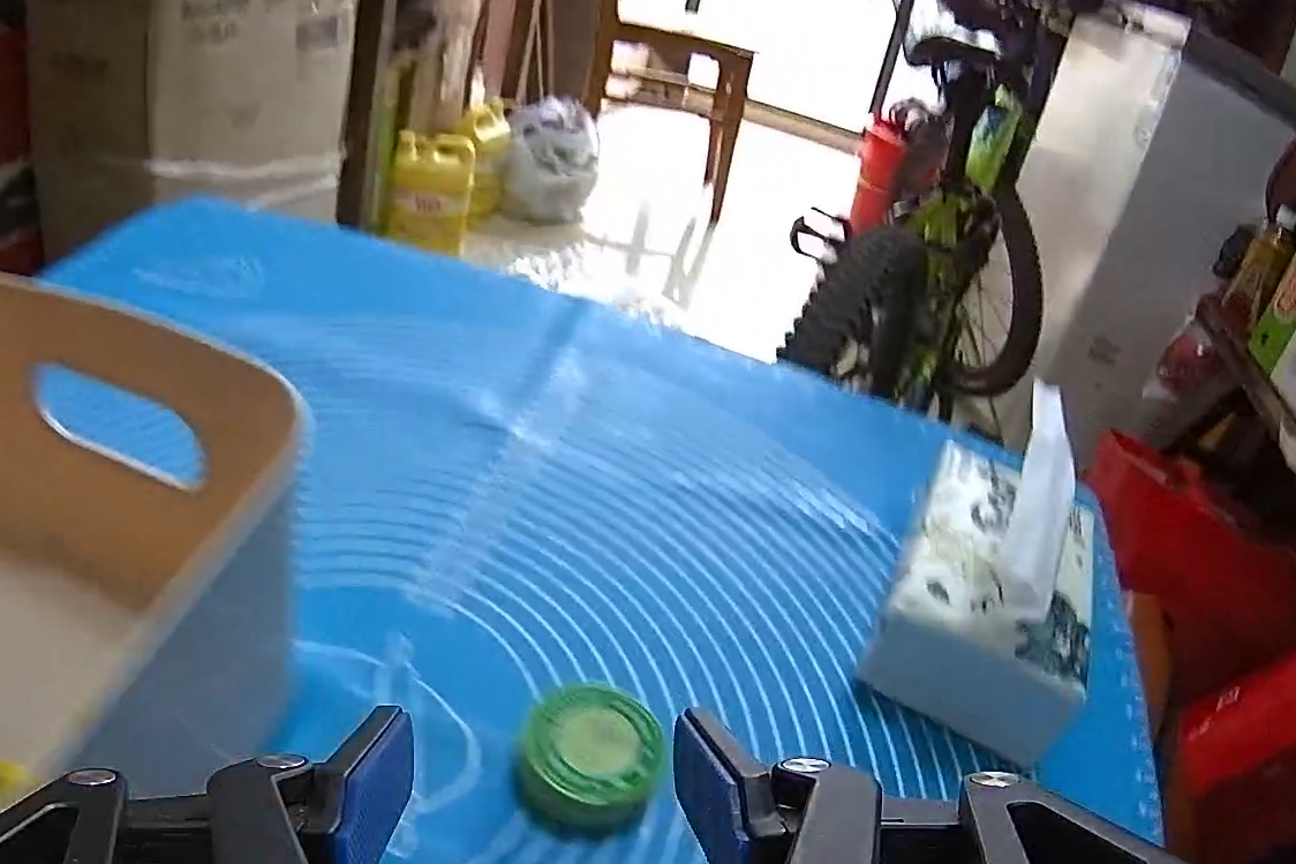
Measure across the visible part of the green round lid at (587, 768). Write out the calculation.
Actual span: about 5.0 cm
Opposite edges: (576, 831), (603, 685)
Span in pixels = sqrt((603 - 576)^2 + (831 - 685)^2) = 148 px
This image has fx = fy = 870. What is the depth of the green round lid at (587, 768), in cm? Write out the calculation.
Distance from the camera = focal length * actual span / span in pixels = 870 * 5.0 / 148 = 29.4 cm
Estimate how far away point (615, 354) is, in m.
0.491
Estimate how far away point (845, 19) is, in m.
2.501
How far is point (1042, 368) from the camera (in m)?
1.280
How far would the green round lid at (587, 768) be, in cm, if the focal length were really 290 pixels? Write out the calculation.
Distance from the camera = focal length * actual span / span in pixels = 290 * 5.0 / 148 = 9.8 cm
